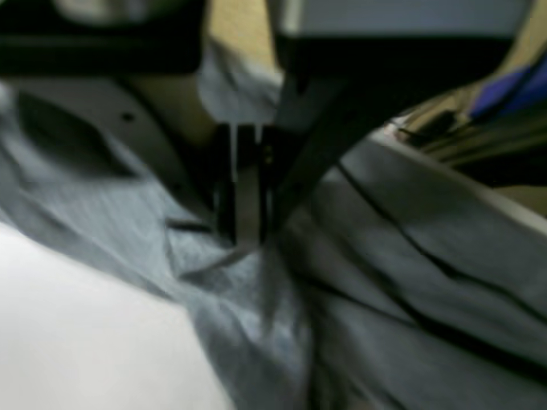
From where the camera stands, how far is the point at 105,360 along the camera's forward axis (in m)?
0.20

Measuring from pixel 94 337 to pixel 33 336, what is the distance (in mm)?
41

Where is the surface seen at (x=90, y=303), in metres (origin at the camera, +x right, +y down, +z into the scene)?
(-0.123, 0.066, 0.196)

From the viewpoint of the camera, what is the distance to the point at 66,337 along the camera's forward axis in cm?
19.4

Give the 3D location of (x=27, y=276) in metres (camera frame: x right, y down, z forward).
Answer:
(-0.166, 0.048, 0.192)

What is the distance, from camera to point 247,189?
97 mm

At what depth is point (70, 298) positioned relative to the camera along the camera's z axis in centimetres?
19.5

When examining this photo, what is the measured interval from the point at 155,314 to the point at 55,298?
68mm

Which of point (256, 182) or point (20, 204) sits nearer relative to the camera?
point (256, 182)

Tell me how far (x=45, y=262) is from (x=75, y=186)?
2.28 inches

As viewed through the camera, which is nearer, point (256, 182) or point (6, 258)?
point (256, 182)

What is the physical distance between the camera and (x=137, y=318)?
0.650 feet

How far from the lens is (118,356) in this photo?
0.20m

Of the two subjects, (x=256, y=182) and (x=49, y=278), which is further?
(x=49, y=278)

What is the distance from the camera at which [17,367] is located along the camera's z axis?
0.19 metres

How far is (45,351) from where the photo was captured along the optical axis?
0.19 metres

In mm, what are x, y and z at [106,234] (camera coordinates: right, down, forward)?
(-104, 19, 181)

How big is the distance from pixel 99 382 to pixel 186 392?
0.191ft

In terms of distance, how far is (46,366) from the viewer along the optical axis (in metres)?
0.19

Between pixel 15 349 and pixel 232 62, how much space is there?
0.792 ft

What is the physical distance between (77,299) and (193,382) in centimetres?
9.5
